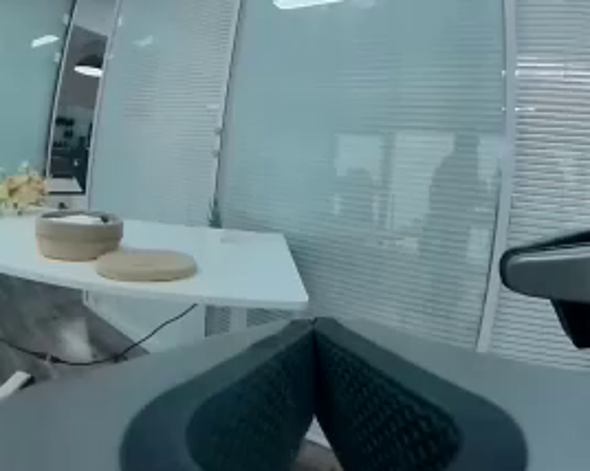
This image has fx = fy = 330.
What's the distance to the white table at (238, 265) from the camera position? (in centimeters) 84.5 centimeters
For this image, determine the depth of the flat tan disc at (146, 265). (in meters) 0.702 meters
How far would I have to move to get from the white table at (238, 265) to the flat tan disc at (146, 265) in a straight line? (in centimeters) 22.9 centimeters
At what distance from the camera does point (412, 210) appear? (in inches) 40.0 inches
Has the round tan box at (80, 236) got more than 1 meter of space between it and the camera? no
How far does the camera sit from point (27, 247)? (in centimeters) 70.4 centimeters
